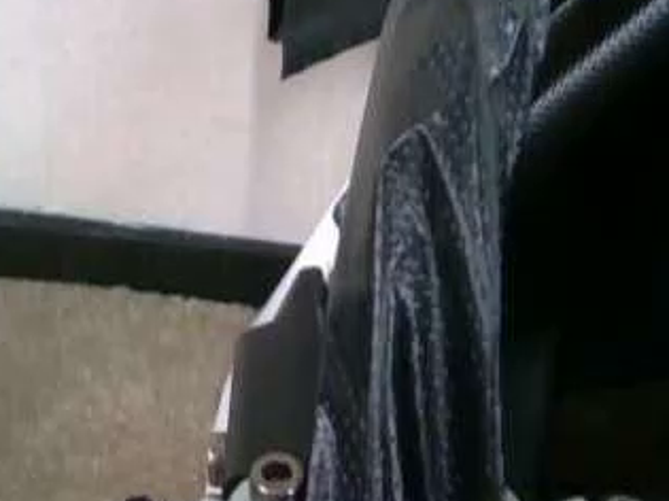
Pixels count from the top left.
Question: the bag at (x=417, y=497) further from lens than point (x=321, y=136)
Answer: No

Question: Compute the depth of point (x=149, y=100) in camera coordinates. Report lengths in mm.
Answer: Roughly 457 millimetres

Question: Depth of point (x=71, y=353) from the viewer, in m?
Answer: Roughly 0.496 metres

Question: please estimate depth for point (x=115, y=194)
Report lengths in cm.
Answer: Roughly 49.5 centimetres

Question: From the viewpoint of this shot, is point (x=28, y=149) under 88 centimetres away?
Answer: Yes

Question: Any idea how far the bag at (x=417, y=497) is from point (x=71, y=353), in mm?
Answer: Roughly 460 millimetres

